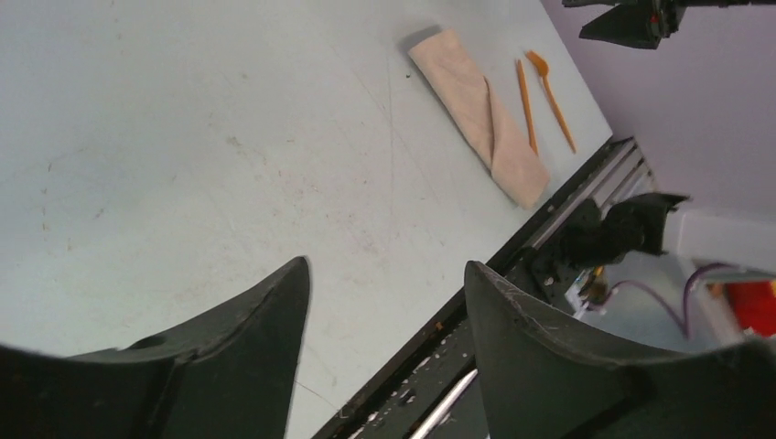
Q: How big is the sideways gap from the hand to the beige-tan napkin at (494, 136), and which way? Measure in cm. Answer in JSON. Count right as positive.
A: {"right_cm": 14}
